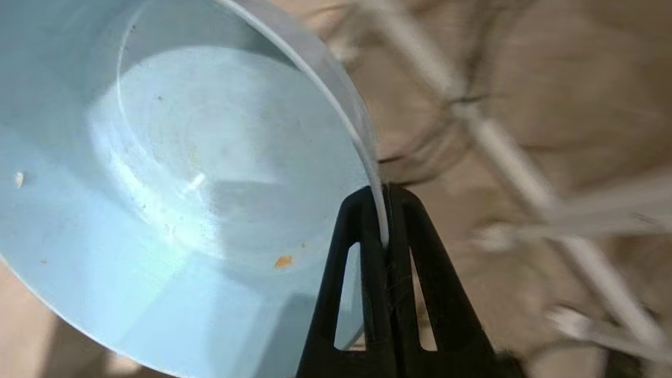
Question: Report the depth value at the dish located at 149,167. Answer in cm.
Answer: I'd estimate 16.8 cm.

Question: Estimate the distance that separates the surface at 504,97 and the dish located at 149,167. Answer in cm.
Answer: 64.0 cm or so.

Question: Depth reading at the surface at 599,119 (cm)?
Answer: Around 72.0 cm.

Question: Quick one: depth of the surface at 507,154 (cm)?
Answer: Approximately 53.9 cm.

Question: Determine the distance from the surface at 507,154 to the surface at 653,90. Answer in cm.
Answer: Around 38.1 cm, point to point.

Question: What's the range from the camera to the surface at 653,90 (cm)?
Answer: I'd estimate 73.9 cm.

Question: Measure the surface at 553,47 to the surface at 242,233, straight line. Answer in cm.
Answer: It's about 70.3 cm.

